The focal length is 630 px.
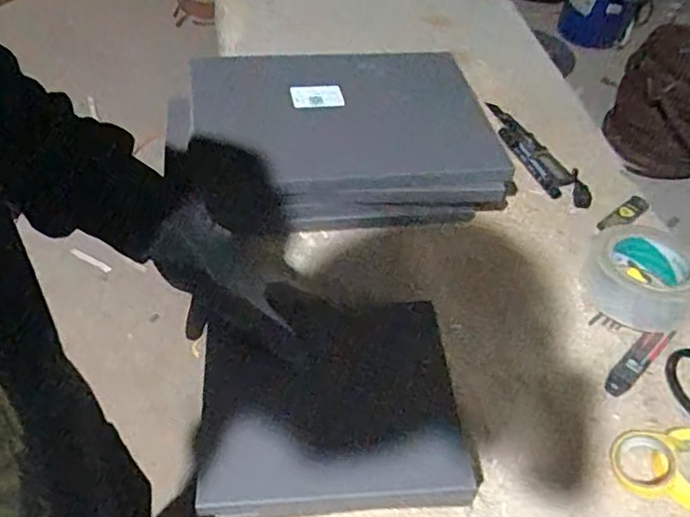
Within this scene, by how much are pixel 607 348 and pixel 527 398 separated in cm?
10.4

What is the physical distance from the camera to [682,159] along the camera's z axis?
2039mm

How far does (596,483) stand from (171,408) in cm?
121.8

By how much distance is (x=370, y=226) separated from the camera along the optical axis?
699 mm

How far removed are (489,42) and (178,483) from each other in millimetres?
1171

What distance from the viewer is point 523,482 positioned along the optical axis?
526mm

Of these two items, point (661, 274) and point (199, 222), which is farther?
point (661, 274)

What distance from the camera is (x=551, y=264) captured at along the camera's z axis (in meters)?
0.681

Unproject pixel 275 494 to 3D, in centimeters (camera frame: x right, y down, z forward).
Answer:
(-4.9, 16.6, 44.7)

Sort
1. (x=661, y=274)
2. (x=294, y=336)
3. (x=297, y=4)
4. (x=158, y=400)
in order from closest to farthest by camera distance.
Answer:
(x=294, y=336), (x=661, y=274), (x=297, y=4), (x=158, y=400)

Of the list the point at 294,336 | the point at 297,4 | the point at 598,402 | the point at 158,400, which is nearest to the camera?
the point at 294,336

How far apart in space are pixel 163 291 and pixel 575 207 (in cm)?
128.4

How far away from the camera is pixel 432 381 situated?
20.45 inches

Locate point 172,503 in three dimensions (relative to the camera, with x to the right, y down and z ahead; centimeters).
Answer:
(-39.6, 56.1, 145.2)

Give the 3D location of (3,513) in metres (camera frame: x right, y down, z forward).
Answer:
(-0.165, 0.123, 0.306)

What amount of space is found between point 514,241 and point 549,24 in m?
2.319

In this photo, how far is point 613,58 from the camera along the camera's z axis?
2.539 meters

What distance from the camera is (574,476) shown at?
1.752 feet

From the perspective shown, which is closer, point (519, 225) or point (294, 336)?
point (294, 336)

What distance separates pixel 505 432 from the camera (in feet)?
1.826

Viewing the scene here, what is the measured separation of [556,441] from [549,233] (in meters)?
0.245

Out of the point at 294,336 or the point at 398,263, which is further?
the point at 398,263

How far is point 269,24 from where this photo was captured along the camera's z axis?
1057mm
